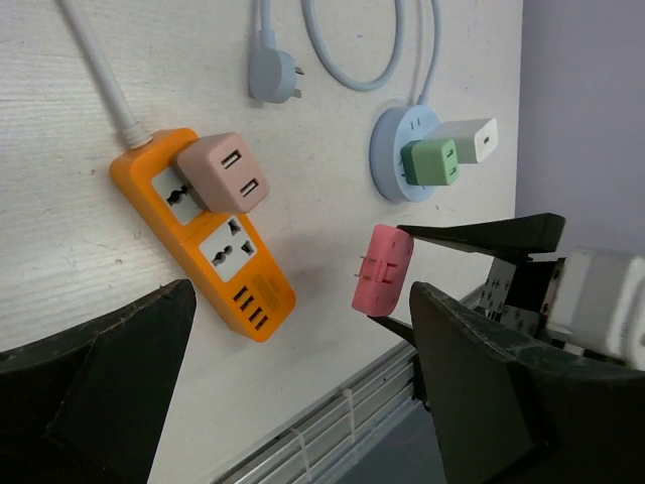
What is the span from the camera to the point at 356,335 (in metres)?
0.426

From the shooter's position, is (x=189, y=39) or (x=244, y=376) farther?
(x=244, y=376)

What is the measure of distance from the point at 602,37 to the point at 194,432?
0.759 meters

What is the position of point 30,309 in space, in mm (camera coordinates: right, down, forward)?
(-156, 35, 215)

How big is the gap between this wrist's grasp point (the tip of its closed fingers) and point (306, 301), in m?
0.220

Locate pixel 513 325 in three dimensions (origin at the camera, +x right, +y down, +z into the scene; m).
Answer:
(0.127, 0.051, 0.252)

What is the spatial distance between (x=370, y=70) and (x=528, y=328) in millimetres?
276

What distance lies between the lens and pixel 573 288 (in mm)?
201

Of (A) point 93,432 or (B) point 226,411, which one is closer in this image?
(A) point 93,432

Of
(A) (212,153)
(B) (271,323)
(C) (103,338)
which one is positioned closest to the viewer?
(C) (103,338)

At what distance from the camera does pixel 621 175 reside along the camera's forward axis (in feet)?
2.045

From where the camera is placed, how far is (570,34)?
619 millimetres

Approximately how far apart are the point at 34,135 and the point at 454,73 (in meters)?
0.463

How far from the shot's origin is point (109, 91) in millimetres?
226

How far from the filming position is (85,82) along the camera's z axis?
0.218 metres

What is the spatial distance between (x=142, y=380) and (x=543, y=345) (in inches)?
3.96

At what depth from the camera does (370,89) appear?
0.383 m

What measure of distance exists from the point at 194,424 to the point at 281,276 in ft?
0.427

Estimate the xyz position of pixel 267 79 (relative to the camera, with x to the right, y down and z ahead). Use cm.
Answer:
(-3.3, -11.7, 27.8)

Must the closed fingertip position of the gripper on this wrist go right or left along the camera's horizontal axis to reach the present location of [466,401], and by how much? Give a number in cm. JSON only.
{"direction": "right", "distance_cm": 4.2}

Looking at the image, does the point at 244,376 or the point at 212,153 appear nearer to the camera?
the point at 212,153

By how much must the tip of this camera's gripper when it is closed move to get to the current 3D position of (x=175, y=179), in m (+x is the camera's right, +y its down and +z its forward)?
(-0.076, -0.055, 0.082)

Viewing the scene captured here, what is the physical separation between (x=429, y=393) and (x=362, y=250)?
292 millimetres

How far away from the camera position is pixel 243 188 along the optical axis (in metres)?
0.212

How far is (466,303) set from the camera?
615 millimetres

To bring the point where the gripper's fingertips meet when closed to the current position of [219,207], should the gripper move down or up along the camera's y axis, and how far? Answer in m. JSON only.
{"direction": "up", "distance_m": 0.039}

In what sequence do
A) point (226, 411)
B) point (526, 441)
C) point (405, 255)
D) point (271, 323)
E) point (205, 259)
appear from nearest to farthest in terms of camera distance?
1. point (526, 441)
2. point (205, 259)
3. point (405, 255)
4. point (271, 323)
5. point (226, 411)
